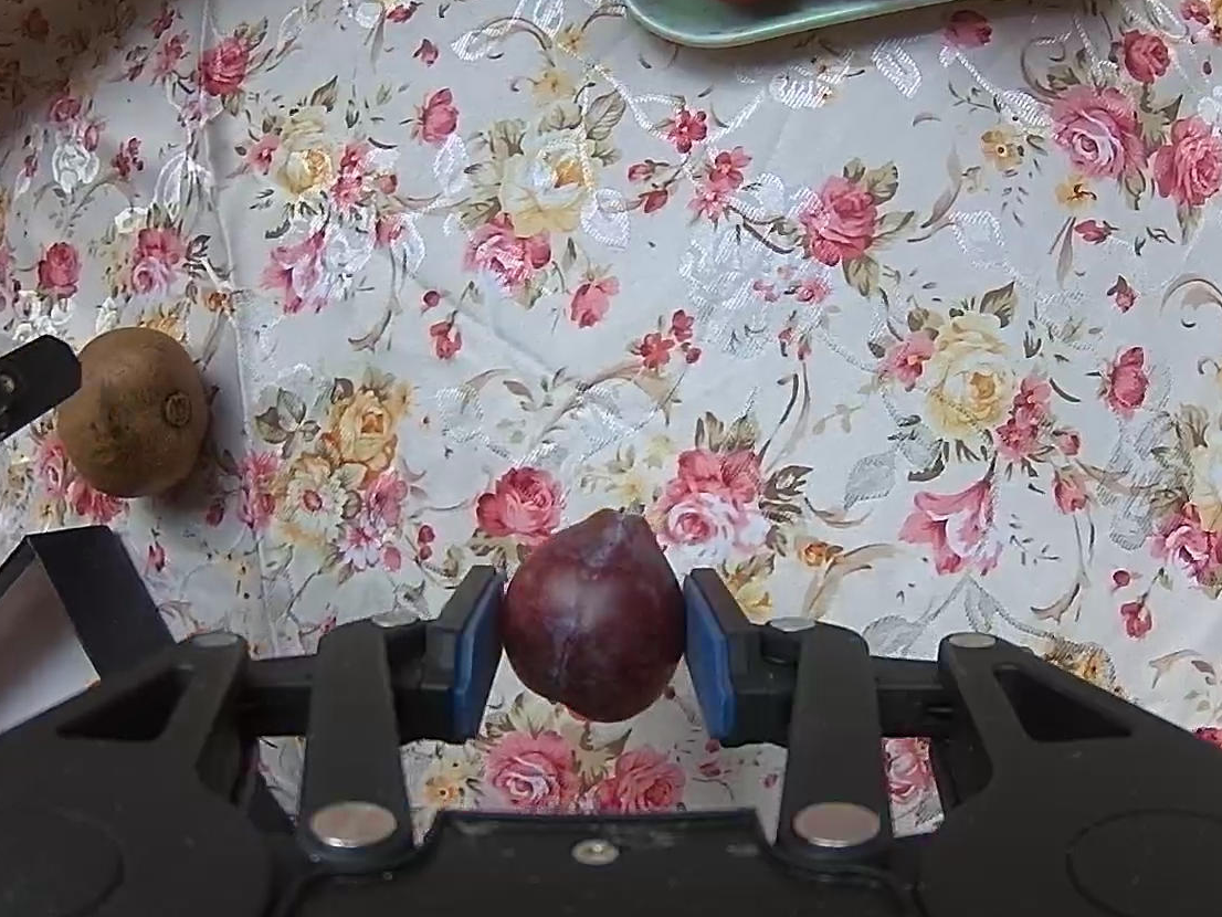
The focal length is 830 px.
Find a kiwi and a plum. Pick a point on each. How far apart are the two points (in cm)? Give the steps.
Kiwi: pixel (133, 427), depth ≈ 20.7 cm
Plum: pixel (592, 607), depth ≈ 11.4 cm
Gap across the image ≈ 13.3 cm
Depth gap = 20.7 - 11.4 = 9.3 cm
Distance = √(gap across the image² + depth gap²) = √(13.3² + 9.3²) = 16.2 cm
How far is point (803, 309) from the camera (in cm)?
20.3
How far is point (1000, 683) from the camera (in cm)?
8.0
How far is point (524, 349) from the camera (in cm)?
21.9
